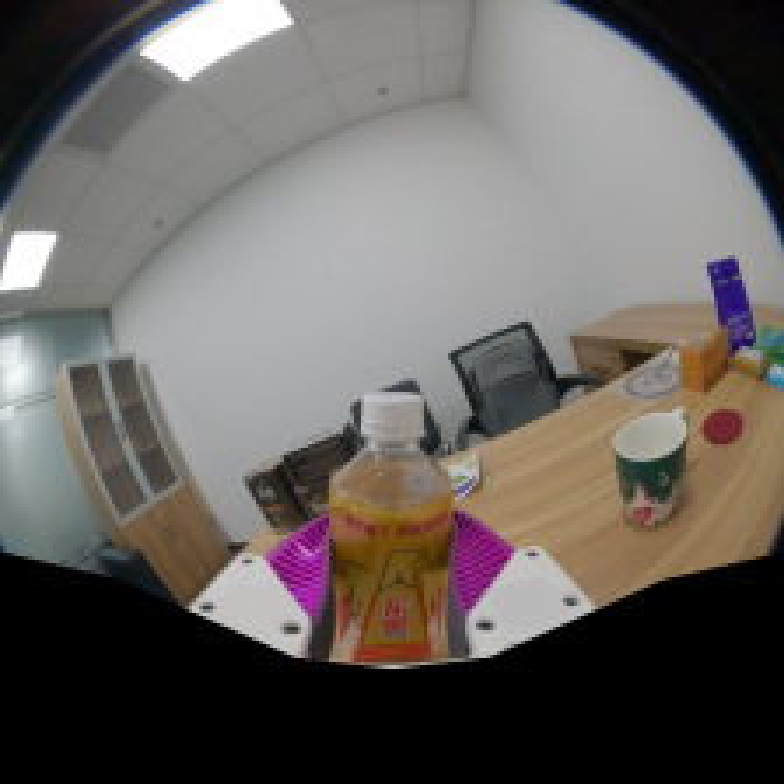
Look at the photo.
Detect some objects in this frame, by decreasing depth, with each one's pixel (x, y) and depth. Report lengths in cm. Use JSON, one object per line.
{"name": "black office chair", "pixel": [509, 379], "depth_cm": 114.2}
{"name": "wooden cabinet", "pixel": [603, 362], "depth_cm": 101.5}
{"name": "dark cardboard box", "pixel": [271, 488], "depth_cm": 54.5}
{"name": "dark cardboard box", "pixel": [313, 498], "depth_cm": 52.5}
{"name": "dark cardboard box", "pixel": [313, 460], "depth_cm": 51.2}

